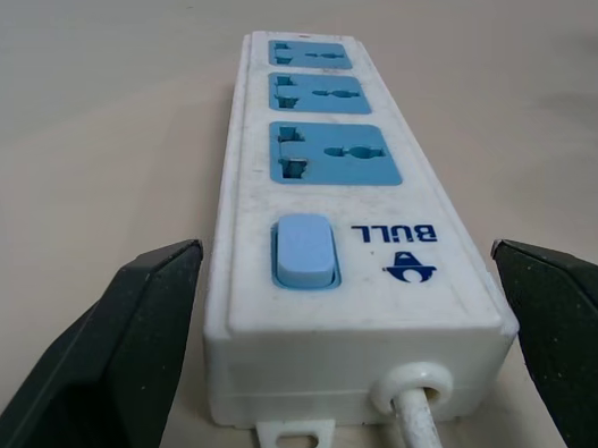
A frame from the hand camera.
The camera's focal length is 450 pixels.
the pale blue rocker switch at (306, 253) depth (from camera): 0.083 meters
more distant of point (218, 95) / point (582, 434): point (218, 95)
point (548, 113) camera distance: 0.225 meters
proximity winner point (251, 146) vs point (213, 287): point (213, 287)
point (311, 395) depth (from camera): 0.085 meters
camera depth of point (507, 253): 0.099 meters
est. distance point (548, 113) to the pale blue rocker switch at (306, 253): 0.199 meters
